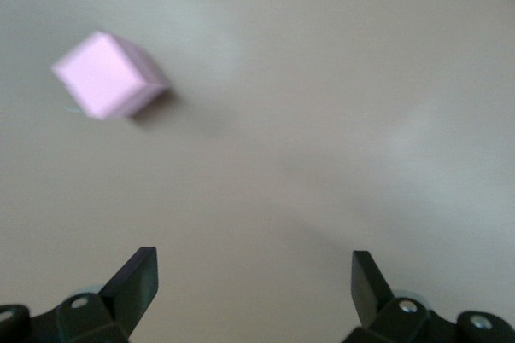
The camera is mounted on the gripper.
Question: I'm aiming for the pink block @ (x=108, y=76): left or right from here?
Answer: Left.

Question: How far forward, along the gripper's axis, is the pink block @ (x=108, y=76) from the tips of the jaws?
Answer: 15.3cm.

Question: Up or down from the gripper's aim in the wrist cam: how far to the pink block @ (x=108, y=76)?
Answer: Up: 11.1cm.

